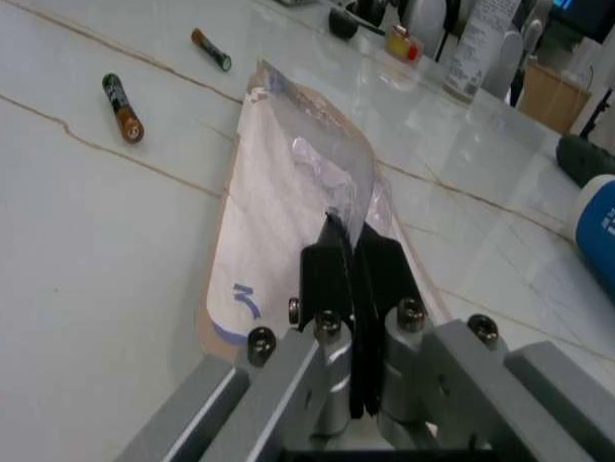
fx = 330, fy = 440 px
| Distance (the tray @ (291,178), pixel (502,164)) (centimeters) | 30.7 |
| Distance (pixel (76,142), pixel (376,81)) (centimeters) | 33.1 |
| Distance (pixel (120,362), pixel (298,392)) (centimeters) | 6.3 |
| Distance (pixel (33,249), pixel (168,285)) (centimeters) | 4.5 |
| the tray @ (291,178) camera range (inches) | 6.4 |
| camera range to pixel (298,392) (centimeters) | 7.1 |
